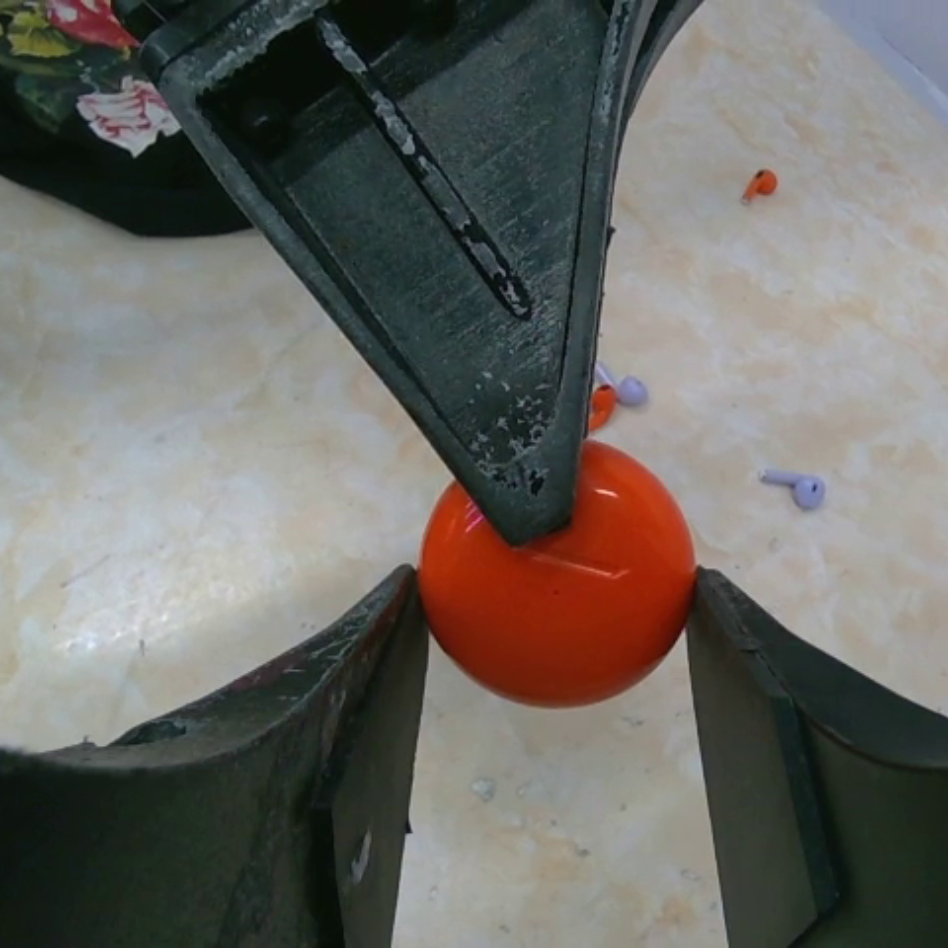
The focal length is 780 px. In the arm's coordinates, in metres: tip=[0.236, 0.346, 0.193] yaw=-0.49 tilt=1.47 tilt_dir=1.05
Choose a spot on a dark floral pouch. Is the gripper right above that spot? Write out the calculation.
Dark floral pouch: at (60, 113)
Where the gripper would land: (569, 585)
Offset right in the image ≈ -0.225 m
Offset up in the image ≈ 0.287 m
Image right, in the arm's axes = (cos(yaw), sin(yaw)) = (cos(-0.49), sin(-0.49)) = (0.882, -0.471)
Image up, in the arm's axes = (-sin(yaw), cos(yaw)) = (0.471, 0.882)
Move = offset right × image right + offset up × image up = -0.225 × (0.882, -0.471) + 0.287 × (0.471, 0.882) = (-0.063, 0.359) m
Target = tip + move = (0.236, 0.346) + (-0.063, 0.359) = (0.173, 0.705) m
Length of the move = √((-0.063)² + 0.359²) = 0.364 m
Lined up (within 0.02 m)? 0.364 ≥ 0.02, so no
